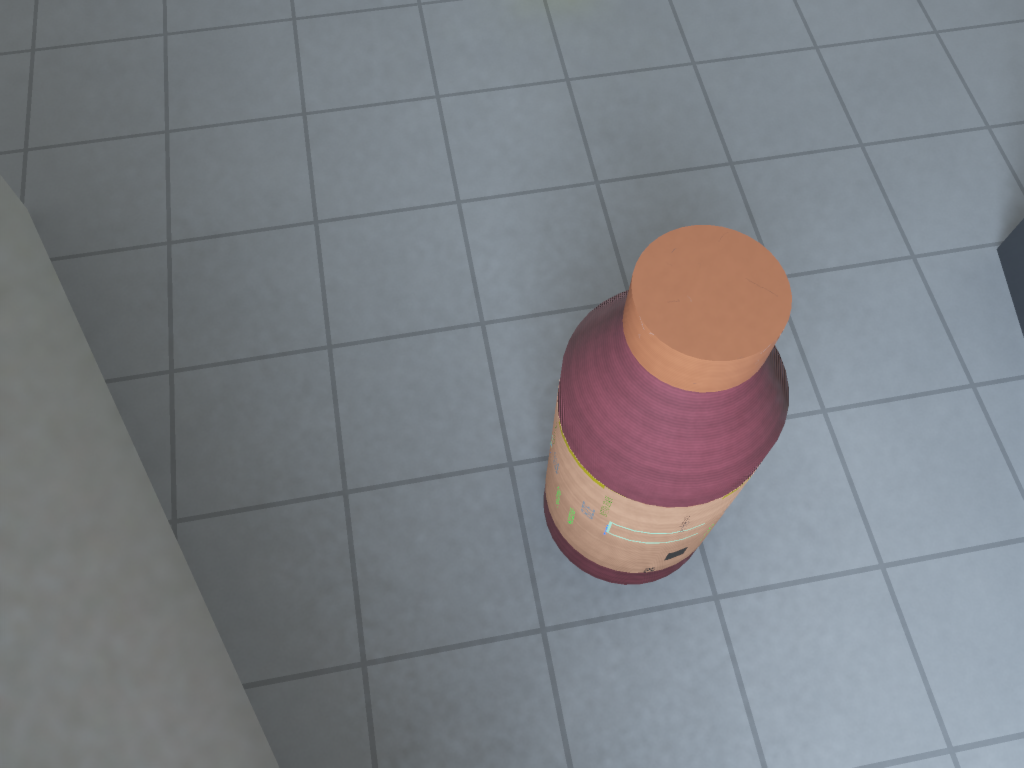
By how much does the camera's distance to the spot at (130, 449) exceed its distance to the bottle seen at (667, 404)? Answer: About 99 millimeters.
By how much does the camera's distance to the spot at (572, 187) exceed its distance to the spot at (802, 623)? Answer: About 70 millimeters.
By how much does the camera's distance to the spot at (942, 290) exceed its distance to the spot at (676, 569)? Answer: About 48 millimeters.
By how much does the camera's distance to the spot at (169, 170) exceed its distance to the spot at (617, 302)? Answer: About 141 millimeters.
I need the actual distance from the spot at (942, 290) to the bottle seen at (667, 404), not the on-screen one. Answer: About 189 millimeters.
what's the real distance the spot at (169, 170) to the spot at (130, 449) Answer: About 118 millimeters.
